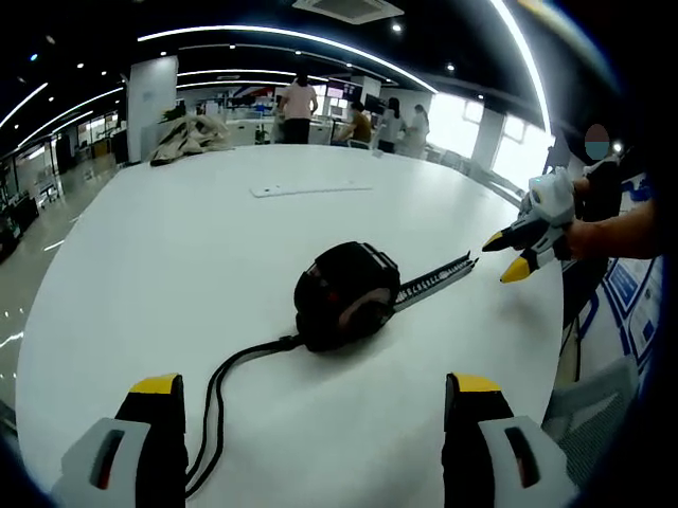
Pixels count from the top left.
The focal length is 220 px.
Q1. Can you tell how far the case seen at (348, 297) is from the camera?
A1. Approximately 5.7 in.

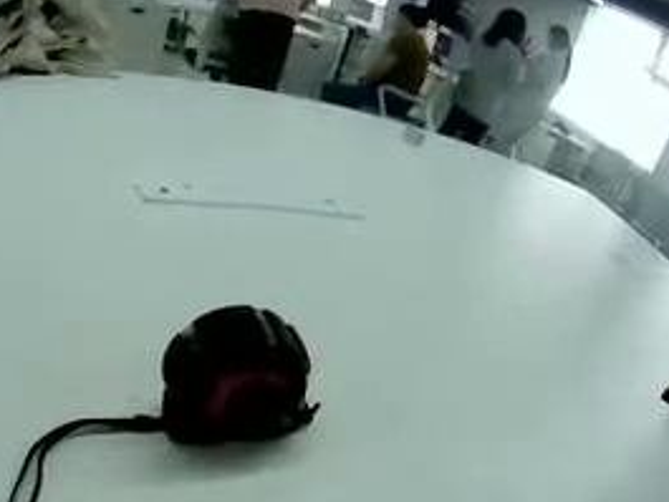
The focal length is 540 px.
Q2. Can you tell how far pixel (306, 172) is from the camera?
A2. Approximately 31.9 in.

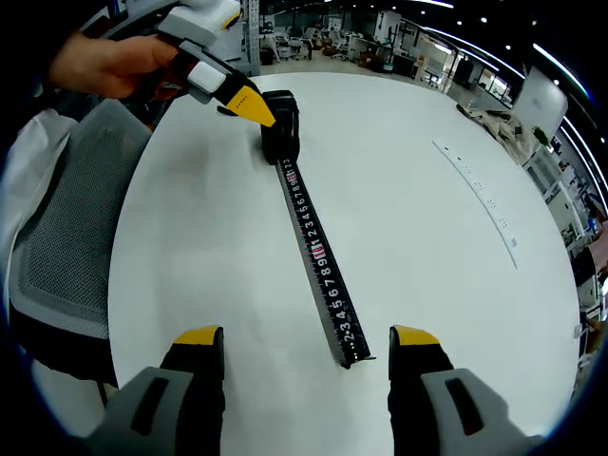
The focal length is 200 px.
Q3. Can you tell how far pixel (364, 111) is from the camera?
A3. Approximately 14.0 in.

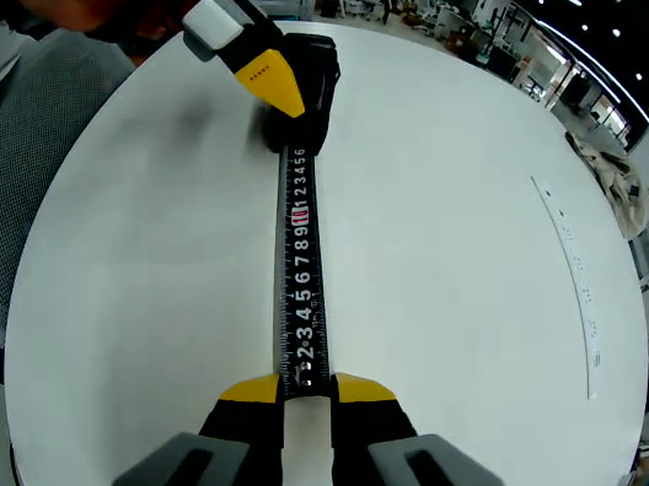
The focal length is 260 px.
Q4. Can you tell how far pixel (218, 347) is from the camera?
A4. Approximately 4.8 in.

